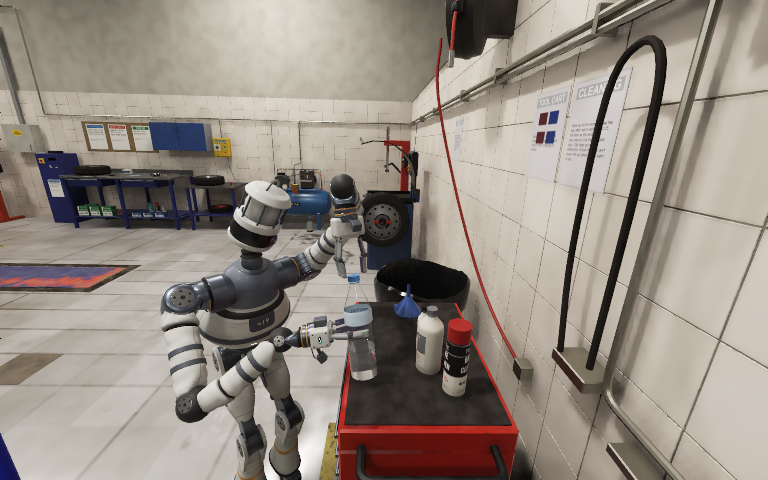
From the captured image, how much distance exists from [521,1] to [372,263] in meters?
2.934

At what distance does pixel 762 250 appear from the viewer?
0.480 metres

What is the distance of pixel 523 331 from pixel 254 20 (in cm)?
607.1

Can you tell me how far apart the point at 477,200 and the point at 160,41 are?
612.4 centimetres

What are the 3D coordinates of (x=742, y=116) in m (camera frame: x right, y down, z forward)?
(0.583, -0.201, 0.510)

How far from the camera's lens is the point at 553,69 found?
106.6 centimetres

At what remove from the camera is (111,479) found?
144.3 centimetres

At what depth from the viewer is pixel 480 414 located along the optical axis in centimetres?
83.0

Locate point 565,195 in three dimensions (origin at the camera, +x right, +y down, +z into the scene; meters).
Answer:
(0.571, -0.140, 0.985)

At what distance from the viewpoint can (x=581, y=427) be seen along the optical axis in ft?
2.919

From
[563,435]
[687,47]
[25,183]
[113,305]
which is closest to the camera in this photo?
[687,47]

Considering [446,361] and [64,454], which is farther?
[64,454]

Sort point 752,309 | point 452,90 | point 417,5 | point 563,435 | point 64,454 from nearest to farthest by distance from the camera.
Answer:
point 752,309 < point 563,435 < point 64,454 < point 452,90 < point 417,5

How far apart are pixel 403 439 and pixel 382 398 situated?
0.382 feet

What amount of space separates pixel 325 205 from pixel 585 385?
16.358 ft

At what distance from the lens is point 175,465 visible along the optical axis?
59.51 inches

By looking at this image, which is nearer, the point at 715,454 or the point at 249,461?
the point at 715,454

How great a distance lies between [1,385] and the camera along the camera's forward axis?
6.444 feet

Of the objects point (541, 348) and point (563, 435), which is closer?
point (563, 435)

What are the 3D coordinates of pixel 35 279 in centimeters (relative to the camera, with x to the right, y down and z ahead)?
(-377.0, 42.7, 339.0)

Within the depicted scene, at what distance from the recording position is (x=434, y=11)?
507.2 cm

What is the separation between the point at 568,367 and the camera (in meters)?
0.809

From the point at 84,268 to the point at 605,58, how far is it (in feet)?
16.703
